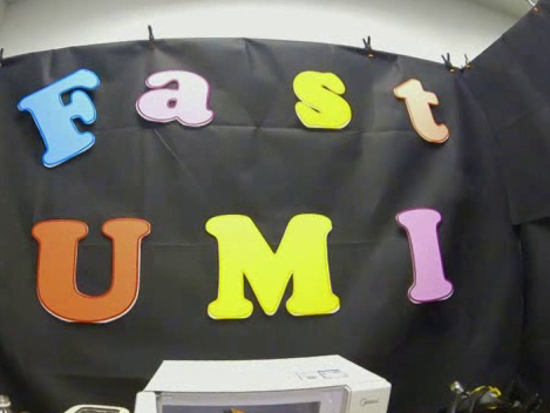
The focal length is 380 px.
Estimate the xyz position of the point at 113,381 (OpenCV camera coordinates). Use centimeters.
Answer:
(-35.3, 46.5, 72.1)

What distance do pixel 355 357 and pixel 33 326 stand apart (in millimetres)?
815

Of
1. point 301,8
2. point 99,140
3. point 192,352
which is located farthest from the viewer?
point 301,8

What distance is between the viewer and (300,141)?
42.13 inches

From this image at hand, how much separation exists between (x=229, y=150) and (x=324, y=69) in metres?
0.51

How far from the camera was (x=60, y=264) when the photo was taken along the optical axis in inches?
30.71

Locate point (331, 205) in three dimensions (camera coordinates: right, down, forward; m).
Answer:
(0.155, -0.005, 1.017)

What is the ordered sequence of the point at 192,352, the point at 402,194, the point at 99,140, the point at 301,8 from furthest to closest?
the point at 301,8
the point at 402,194
the point at 99,140
the point at 192,352

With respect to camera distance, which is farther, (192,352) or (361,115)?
(361,115)

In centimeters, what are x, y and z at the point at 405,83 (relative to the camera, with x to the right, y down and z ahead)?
(50.3, -49.5, 124.1)

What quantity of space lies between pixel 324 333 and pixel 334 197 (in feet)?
1.32

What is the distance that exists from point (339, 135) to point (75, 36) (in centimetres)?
127.4

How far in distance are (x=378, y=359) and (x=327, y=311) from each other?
0.681 feet

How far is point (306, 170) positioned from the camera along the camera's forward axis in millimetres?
1037

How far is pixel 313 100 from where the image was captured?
113.9cm

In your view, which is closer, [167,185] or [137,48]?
[167,185]

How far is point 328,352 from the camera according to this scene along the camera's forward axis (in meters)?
0.87

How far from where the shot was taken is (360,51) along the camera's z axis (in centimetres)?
128.9

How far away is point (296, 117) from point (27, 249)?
2.815ft

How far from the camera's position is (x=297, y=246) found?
0.95 m

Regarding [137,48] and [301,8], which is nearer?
[137,48]

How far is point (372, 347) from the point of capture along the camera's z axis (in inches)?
35.21

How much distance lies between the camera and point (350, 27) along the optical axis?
145.1 cm
